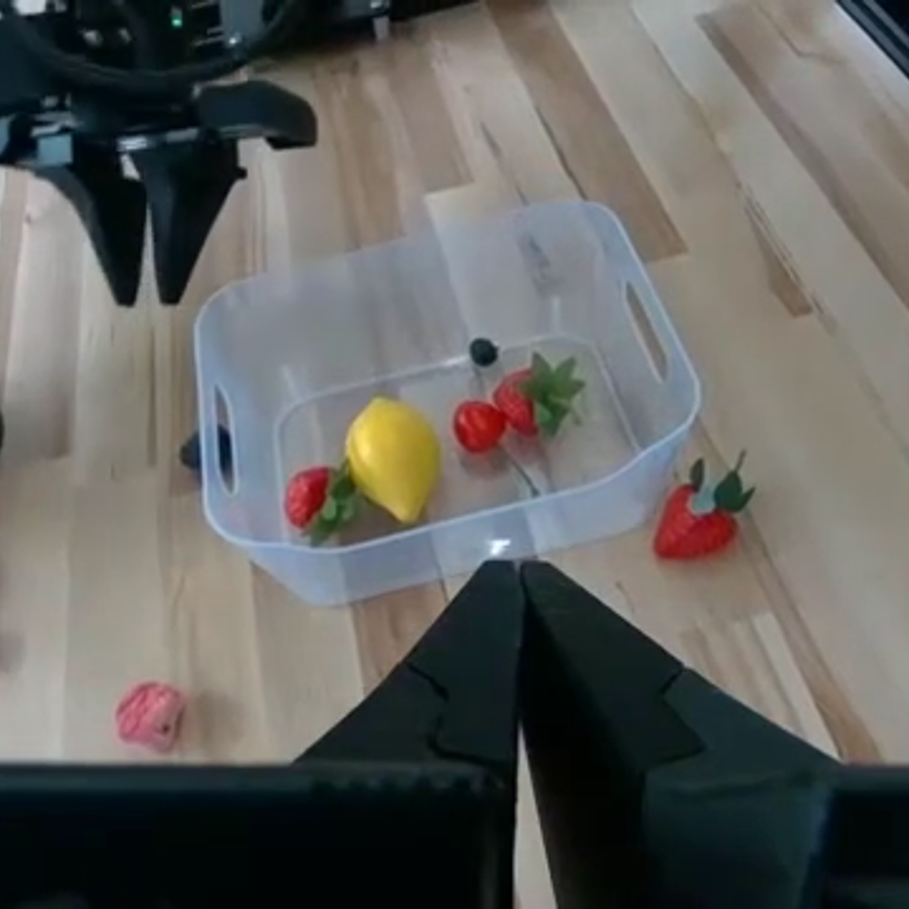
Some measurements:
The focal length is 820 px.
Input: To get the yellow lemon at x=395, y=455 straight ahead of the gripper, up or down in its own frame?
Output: It's down in the gripper's frame.
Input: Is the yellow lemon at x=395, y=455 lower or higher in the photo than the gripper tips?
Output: In the photo, the yellow lemon at x=395, y=455 appears higher than the gripper tips.
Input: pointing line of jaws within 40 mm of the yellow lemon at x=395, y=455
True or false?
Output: false
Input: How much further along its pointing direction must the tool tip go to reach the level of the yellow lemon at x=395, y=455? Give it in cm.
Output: Still 24.4 cm.
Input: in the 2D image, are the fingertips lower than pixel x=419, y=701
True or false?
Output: False.
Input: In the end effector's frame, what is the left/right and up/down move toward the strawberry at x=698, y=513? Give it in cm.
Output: It's 9.2 cm right and 8.4 cm down.
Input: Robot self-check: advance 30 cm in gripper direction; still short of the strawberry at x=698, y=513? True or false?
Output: false
